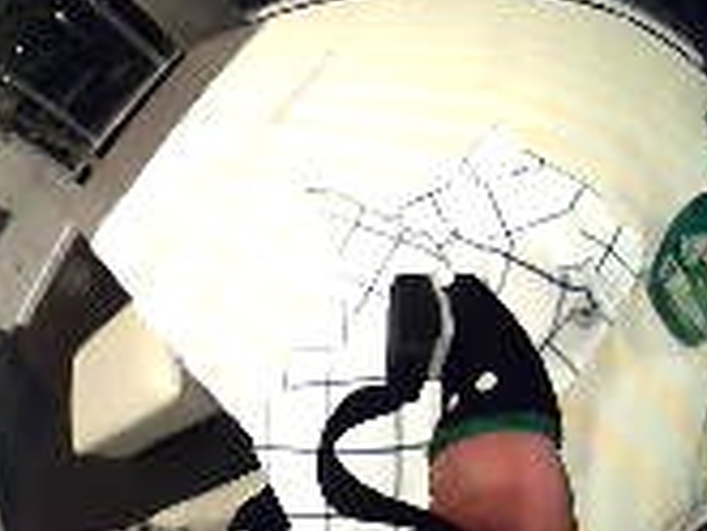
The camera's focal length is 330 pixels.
### Which object has the greater depth, the surface at column 426, row 100 or the surface at column 139, row 396?
the surface at column 139, row 396

### please estimate depth for the surface at column 147, row 246
(Unit: centimetres)
54.1 centimetres

### What is the true 3D distance from the surface at column 79, row 408 to the surface at column 139, row 396? (Unit: centimetres)
34.8 centimetres

### Looking at this photo, what's the depth of the surface at column 79, row 408? (Unit: centimetres)
80.7 centimetres

### Say whether the surface at column 83, row 417 is located less than 30 centimetres from the camera that shot this. Write 1 for yes and 0 for no.
0

### Distance of the surface at column 83, row 408 from the lens? (Unit: centimetres)
80.0 centimetres

### What's the 3D distance the surface at column 263, row 62 to the surface at column 83, row 408? (Unit: centimetres)
123.2 centimetres

